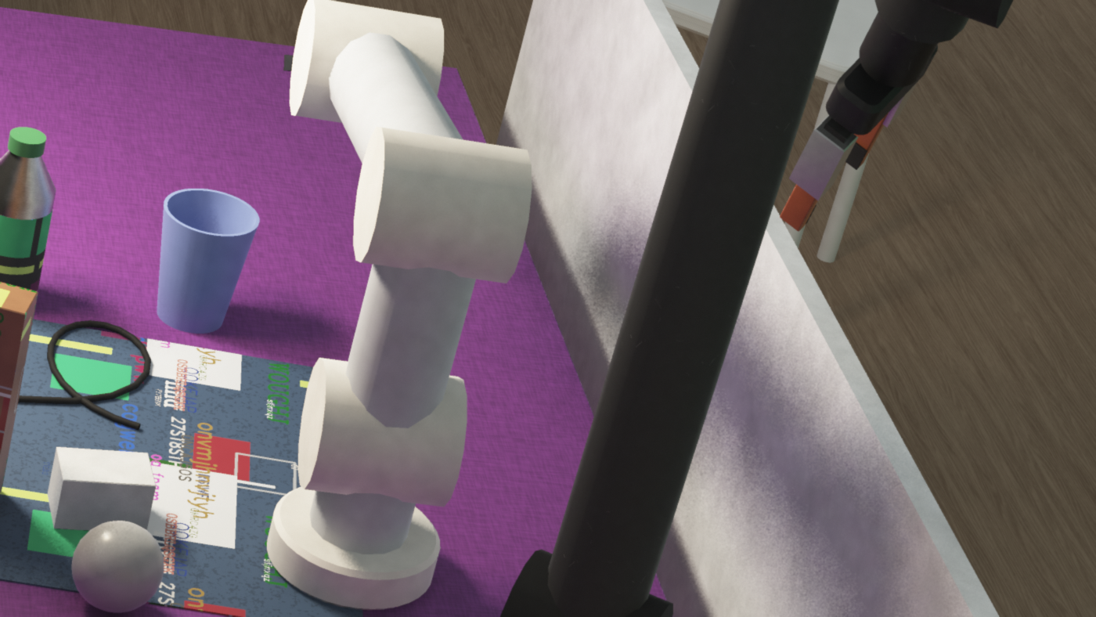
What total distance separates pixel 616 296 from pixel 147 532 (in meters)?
0.741

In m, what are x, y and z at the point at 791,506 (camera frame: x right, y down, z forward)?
(0.189, 0.154, 2.351)

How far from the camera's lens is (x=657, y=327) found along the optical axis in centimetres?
189.5

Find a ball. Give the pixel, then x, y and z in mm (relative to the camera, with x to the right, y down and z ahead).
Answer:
(117, 566), at (-309, 185, 2167)

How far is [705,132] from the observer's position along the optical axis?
6.050 ft

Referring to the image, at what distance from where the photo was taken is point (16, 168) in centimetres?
249.1

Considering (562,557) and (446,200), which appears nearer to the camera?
(562,557)

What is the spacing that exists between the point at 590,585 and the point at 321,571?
14.13 inches

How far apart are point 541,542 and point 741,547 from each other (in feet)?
0.533

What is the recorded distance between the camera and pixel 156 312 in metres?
2.606

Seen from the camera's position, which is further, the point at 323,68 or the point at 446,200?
the point at 323,68

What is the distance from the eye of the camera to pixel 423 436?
2240mm

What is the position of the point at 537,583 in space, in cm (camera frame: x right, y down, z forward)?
(-0.7, 18.2, 199.7)

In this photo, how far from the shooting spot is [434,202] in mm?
2129

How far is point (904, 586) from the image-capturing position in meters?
2.130

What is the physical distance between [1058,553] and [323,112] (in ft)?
5.936

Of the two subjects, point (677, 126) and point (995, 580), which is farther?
point (995, 580)

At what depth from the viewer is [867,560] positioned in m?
2.199

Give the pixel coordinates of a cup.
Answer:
(202, 257)
